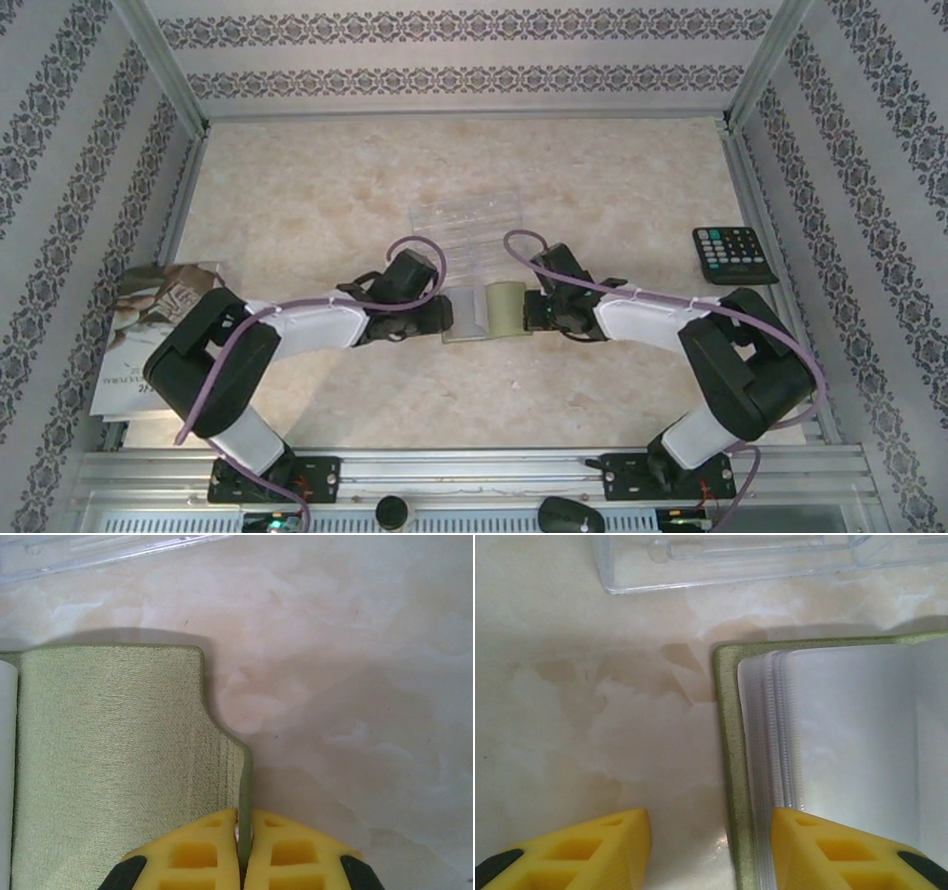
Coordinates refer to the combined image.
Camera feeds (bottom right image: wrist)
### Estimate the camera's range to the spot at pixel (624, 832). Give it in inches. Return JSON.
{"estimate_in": 2.8}

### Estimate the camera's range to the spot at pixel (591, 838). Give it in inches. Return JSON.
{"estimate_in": 2.8}

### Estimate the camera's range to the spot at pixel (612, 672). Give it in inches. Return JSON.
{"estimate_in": 3.5}

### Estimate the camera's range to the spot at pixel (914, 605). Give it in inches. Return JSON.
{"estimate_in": 5.2}

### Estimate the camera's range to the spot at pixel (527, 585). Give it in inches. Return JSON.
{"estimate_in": 3.1}

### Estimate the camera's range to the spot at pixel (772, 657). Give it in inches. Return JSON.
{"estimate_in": 3.7}

